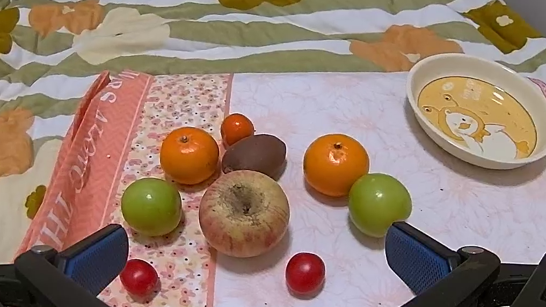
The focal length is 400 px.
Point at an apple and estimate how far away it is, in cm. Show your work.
Pixel: (243, 212)
Edges: (198, 213), (289, 213)
Size in pixels = 289 − 198 = 91 px
Actual size ≈ 7.1 cm
Distance = focal length × actual size ÷ size in pixels = 400 × 7.1 ÷ 91 = 31.2 cm
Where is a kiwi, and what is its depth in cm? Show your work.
Pixel: (261, 152)
Edges: (226, 151), (285, 158)
Size in pixels = √((285 − 226)² + (158 − 151)²) = 59 px
Actual size ≈ 5.7 cm
Distance = focal length × actual size ÷ size in pixels = 400 × 5.7 ÷ 59 = 38.6 cm
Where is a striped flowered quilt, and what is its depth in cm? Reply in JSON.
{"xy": [22, 45], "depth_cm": 93.8}
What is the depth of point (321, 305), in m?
0.299
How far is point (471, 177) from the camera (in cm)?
38.1
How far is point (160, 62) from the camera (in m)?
0.892
